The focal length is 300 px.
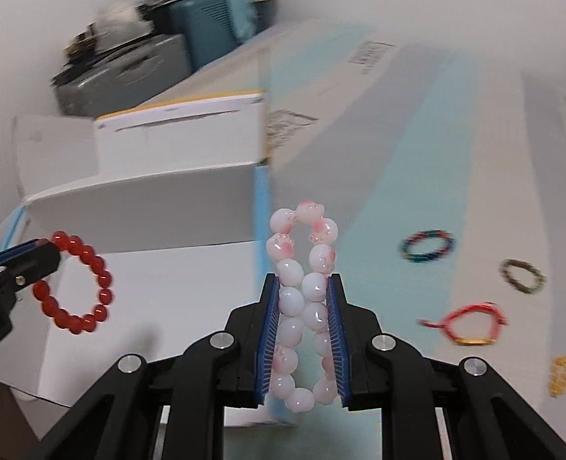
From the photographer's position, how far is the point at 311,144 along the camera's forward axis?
531mm

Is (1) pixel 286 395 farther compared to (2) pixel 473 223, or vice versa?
(2) pixel 473 223

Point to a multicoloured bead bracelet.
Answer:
[428, 245]

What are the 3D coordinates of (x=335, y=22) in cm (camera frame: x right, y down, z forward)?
(20.6, -85.9, 102.1)

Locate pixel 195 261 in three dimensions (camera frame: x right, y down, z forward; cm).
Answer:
(-11.0, 4.0, 36.8)

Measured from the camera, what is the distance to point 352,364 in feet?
0.23

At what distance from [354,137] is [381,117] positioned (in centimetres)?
11.6

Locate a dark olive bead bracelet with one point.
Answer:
[523, 277]

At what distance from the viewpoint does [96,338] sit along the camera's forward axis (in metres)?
0.30

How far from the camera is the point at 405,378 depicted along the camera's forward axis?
0.200 ft

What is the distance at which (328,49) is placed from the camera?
2.903 ft

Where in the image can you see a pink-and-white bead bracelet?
(303,307)

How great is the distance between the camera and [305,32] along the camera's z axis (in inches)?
38.76

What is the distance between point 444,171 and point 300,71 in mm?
542

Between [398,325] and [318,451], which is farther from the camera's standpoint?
[398,325]

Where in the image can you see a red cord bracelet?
[469,324]

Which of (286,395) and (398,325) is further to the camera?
(398,325)

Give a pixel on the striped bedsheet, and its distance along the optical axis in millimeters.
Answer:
[396, 146], 518 millimeters

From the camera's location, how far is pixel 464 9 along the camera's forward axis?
28.45 inches

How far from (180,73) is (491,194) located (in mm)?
1000

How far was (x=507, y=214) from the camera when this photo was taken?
1.245ft

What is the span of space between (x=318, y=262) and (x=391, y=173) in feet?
1.29
